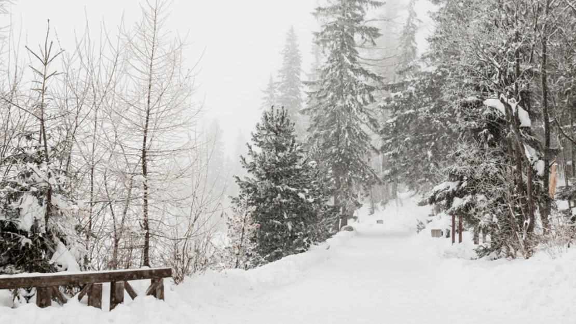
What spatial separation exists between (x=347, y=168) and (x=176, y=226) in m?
19.7

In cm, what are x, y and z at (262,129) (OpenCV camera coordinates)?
(-118, -148, 1596)

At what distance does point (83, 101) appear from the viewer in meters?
6.49

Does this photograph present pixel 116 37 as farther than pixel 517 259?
No

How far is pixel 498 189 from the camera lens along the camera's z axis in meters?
11.6

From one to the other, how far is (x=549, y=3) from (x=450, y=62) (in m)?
3.18

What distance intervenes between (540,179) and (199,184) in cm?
1162

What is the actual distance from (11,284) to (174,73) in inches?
193

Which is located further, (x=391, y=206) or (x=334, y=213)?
(x=391, y=206)

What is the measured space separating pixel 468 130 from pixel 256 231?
957cm

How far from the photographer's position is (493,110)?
40.8 ft

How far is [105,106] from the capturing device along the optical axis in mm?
7160

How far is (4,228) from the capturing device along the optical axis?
217 inches

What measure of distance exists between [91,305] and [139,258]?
2.19 metres

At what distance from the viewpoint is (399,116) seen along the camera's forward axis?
28156 mm

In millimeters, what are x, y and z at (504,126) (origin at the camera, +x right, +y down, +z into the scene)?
(7770, -1269, 12469)

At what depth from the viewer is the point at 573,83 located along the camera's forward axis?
13945mm

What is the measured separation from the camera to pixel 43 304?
16.8ft

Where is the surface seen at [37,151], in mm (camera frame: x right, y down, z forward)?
(-4318, -188, 5969)

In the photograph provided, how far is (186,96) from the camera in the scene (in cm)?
776

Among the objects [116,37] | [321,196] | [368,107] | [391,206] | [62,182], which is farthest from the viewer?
[368,107]

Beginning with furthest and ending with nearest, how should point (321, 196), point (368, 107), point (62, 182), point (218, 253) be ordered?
1. point (368, 107)
2. point (321, 196)
3. point (218, 253)
4. point (62, 182)

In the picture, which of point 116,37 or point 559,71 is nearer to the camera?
point 116,37
